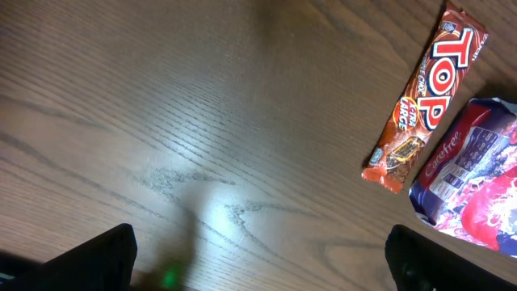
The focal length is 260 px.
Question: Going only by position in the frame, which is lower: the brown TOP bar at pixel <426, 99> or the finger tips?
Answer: The finger tips

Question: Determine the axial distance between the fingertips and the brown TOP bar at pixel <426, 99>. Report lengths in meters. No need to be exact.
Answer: 0.17 meters

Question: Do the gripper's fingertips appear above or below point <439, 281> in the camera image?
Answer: Above

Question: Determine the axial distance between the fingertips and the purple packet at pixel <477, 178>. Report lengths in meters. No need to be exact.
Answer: 0.13 meters

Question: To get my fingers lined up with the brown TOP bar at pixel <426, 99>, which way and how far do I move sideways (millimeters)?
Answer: Right: 159 millimeters

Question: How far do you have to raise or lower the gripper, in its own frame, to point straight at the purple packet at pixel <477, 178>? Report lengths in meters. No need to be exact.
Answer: Down: 0.06 meters

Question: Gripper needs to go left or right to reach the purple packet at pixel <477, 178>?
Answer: Right

